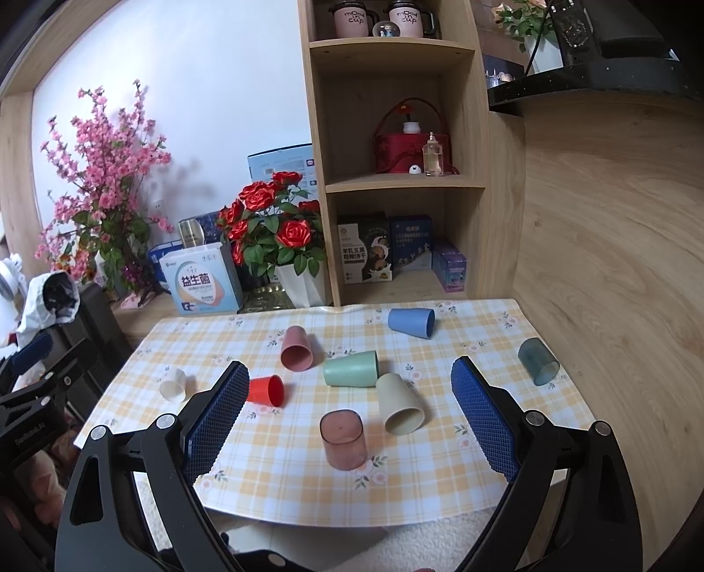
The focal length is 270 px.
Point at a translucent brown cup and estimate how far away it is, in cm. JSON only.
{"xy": [342, 445], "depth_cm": 33.2}
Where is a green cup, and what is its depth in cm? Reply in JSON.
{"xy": [351, 368], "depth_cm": 50.6}
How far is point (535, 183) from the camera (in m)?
0.530
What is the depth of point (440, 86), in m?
0.700
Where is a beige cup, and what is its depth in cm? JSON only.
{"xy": [399, 409], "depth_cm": 39.3}
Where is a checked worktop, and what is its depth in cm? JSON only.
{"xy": [440, 480], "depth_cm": 33.0}
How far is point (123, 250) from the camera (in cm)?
93.0
